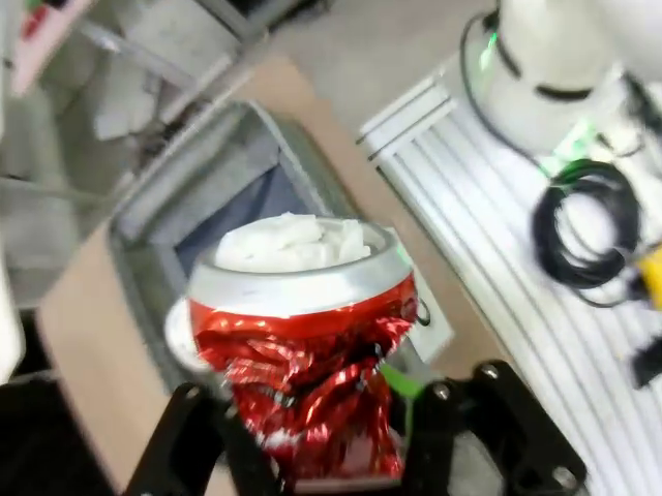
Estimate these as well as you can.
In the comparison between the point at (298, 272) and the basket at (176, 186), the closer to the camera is the point at (298, 272).
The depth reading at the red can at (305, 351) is 10.2 cm.
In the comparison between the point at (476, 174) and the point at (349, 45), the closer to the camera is the point at (476, 174).
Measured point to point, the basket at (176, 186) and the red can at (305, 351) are 31.4 cm apart.
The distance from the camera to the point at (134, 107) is 153.2 cm.
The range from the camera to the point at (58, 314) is 51.0 cm.
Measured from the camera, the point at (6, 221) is 122.9 cm away.
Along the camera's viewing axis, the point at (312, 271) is 10.4 cm out.
